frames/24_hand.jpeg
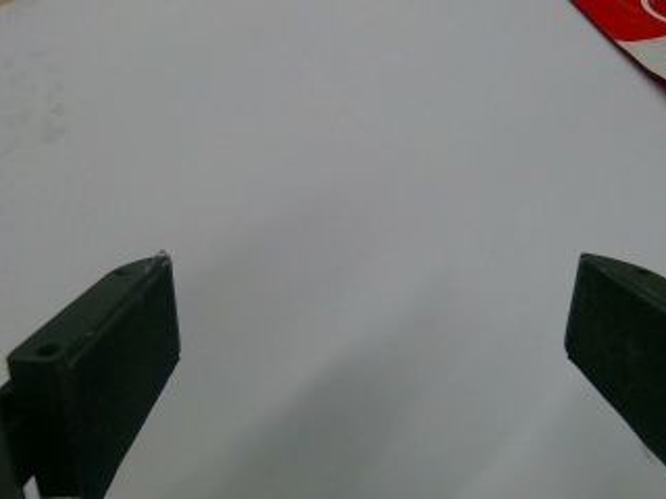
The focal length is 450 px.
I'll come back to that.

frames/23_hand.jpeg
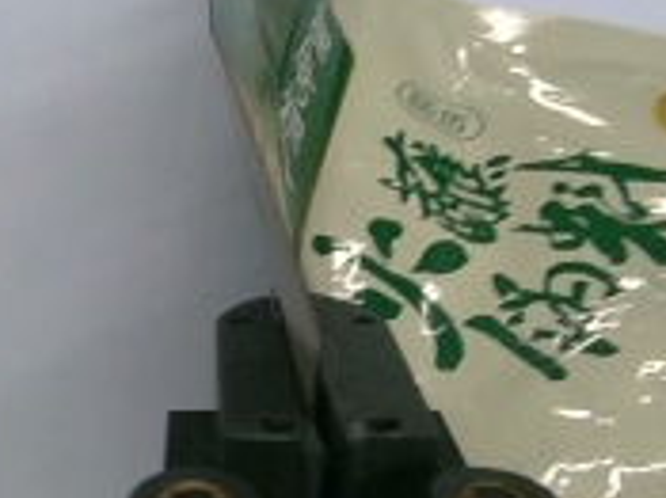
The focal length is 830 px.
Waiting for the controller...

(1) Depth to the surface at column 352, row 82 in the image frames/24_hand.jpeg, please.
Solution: 9.6 inches
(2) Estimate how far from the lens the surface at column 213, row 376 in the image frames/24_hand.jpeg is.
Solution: 5.9 inches
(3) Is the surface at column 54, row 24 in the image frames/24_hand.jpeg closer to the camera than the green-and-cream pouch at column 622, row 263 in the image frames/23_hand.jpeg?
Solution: No
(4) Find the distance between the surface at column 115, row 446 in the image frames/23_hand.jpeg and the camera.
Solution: 4.7 inches
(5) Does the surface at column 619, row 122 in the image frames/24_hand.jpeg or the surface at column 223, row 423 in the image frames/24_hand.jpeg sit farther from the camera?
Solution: The surface at column 619, row 122 in the image frames/24_hand.jpeg
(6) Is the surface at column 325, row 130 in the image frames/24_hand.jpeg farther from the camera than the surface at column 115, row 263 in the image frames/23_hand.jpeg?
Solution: Yes
